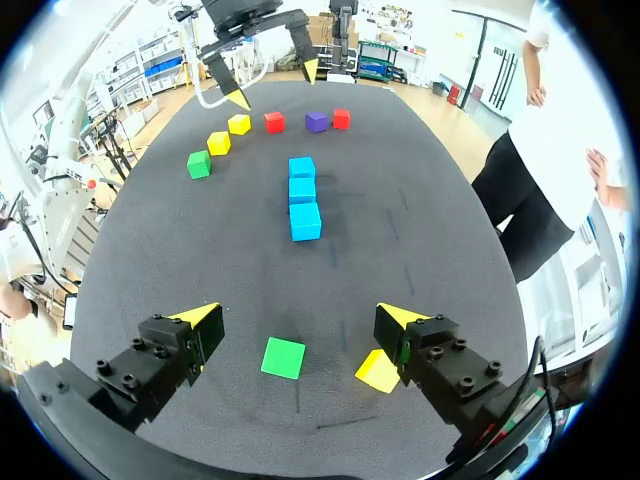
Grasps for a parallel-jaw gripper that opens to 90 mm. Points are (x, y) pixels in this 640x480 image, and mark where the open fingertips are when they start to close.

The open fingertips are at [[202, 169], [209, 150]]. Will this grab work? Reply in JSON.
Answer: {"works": false, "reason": "finger_hits_object"}

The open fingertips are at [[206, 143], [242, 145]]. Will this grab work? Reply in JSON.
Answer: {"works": true}

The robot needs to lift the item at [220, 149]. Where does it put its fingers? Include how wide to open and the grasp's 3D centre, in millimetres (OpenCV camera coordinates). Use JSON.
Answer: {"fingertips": [[206, 148], [234, 146]], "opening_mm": 55, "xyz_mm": [-151, -150, 324]}

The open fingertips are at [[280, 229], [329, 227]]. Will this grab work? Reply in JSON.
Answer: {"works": true}

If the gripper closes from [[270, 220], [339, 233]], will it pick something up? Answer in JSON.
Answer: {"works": true}

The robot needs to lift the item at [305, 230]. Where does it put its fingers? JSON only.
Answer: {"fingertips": [[281, 228], [327, 224]]}

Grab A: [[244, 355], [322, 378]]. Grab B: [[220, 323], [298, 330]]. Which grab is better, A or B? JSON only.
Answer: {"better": "A", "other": "slips"}

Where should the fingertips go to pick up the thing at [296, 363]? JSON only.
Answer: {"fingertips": [[257, 350], [314, 364]]}

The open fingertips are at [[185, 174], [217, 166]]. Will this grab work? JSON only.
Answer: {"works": true}

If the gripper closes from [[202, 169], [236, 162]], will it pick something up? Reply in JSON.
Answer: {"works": false, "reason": "finger_hits_object"}

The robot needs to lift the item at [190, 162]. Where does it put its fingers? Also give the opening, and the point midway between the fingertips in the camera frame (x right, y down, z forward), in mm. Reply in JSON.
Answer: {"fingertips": [[186, 171], [216, 165]], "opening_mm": 54, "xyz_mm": [-167, -103, 294]}

